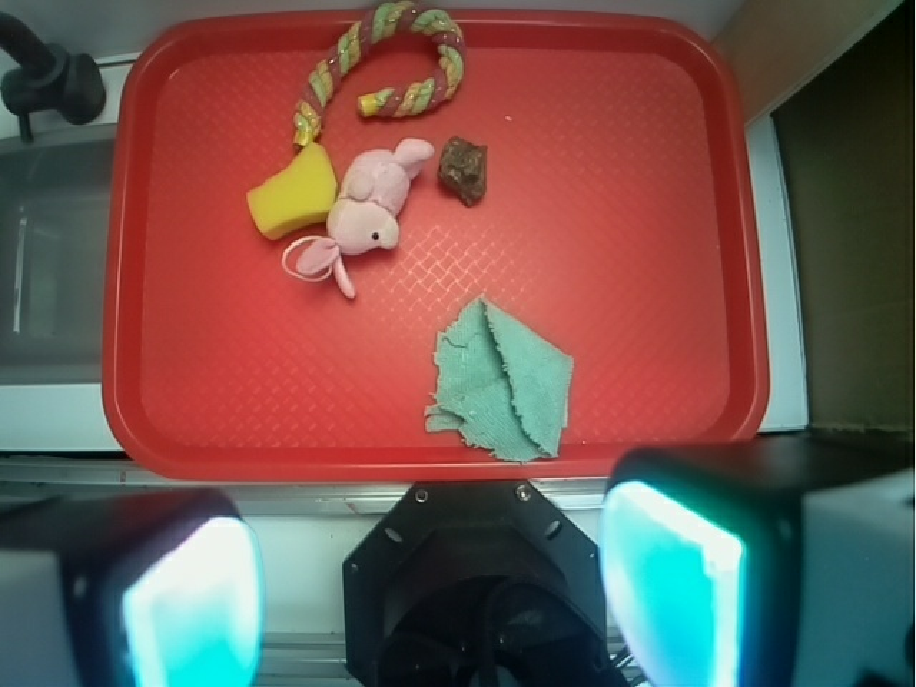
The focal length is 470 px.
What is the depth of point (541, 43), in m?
0.311
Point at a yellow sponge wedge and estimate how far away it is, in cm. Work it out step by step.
Location: (294, 196)
Endpoints: (258, 229), (332, 169)
Apparent span = √((332 − 258)² + (229 − 169)²) = 95 px
Actual span ≈ 5.5 cm
Distance from the camera = focal length × actual span ÷ apparent span = 470 × 5.5 ÷ 95 = 27.2 cm
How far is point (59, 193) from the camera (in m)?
0.302
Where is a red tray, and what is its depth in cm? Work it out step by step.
Location: (644, 215)
Endpoints: (109, 249), (756, 241)
Apparent span = √((756 − 109)² + (249 − 241)²) = 647 px
Actual span ≈ 41.2 cm
Distance from the camera = focal length × actual span ÷ apparent span = 470 × 41.2 ÷ 647 = 29.9 cm
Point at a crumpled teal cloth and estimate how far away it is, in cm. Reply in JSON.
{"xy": [501, 381], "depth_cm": 28.1}
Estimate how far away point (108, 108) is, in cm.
30.8
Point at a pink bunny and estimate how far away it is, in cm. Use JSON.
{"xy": [369, 212], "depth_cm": 26.2}
